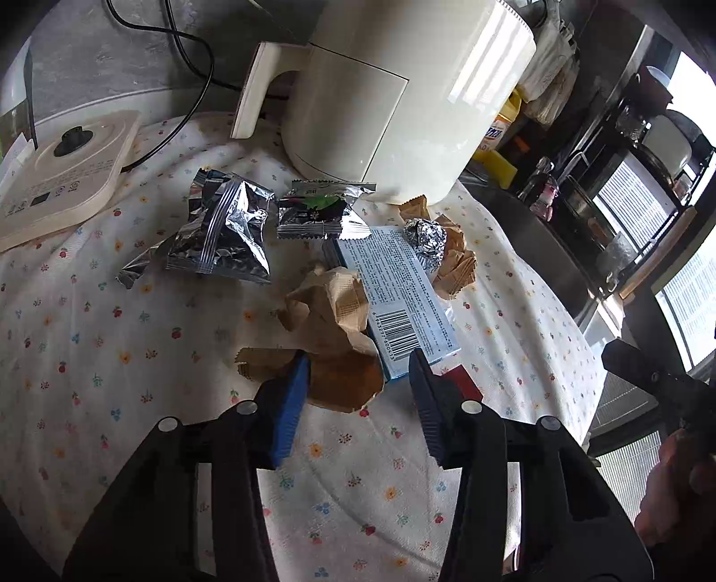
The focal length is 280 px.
Operator: Farther one, the blue carton seen at 398,291 or the flowered cloth seen at 134,358?
Robot: the blue carton
Operator: Looking at this photo, what's the depth of the spot at pixel 503,149 (inches)?
Robot: 23 inches
Operator: Guess how far the spot at pixel 268,502 is from the lens. In inches, please.
Robot: 4 inches
Operator: Estimate the distance from the camera to the crumpled brown paper seen at 331,323. In inches, please.
Robot: 4 inches
Operator: How far back is the spot at pixel 379,240 relative to the spot at pixel 304,520, as seen by the camera (inches)?
Robot: 4 inches
Operator: Of the spot at pixel 487,372 and the spot at pixel 362,493, which is a longer way from the camera?
Robot: the spot at pixel 487,372
